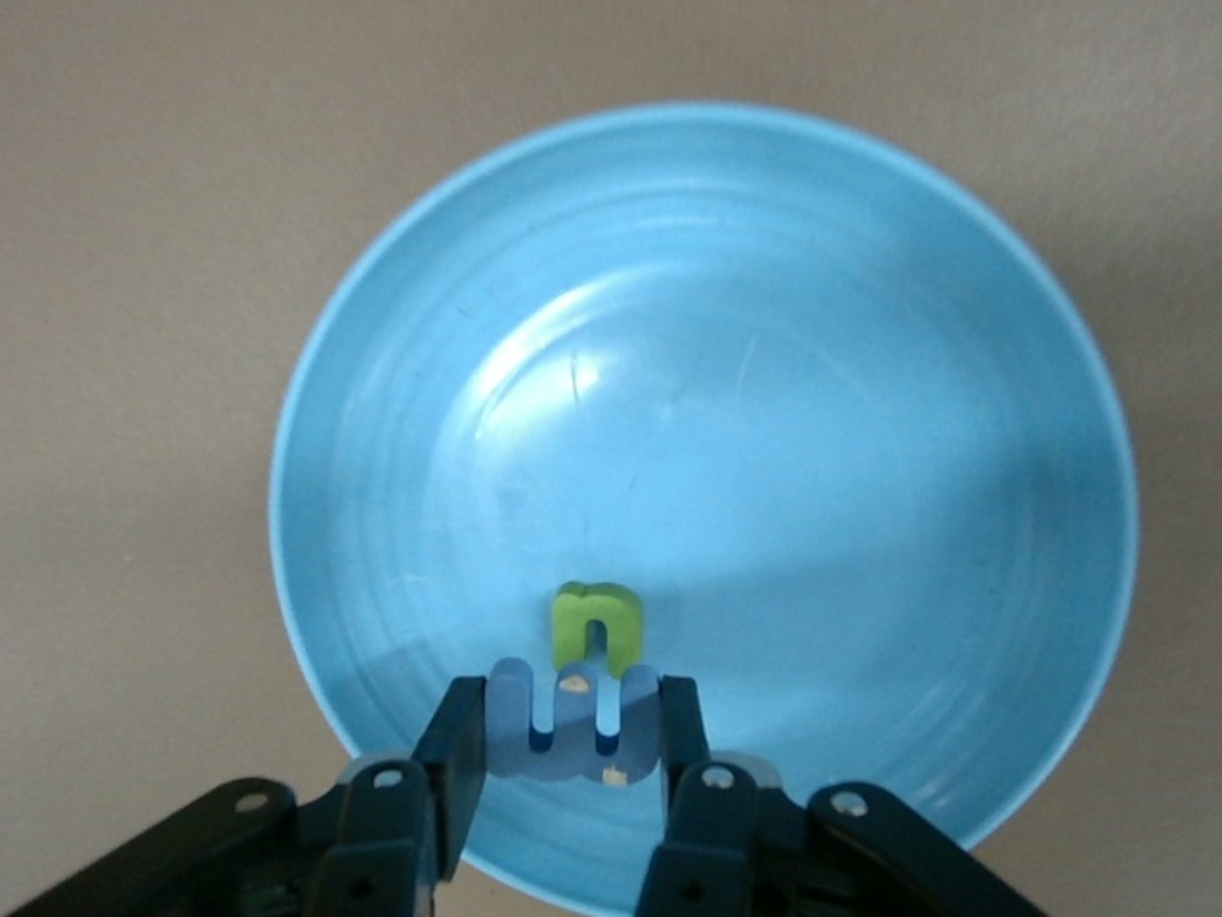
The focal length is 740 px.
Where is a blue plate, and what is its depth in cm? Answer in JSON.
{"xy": [764, 383], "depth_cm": 18.3}
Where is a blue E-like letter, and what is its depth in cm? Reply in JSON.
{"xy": [573, 736], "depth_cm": 14.9}
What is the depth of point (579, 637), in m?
0.19
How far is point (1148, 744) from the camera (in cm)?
19.6
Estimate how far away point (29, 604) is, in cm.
22.3
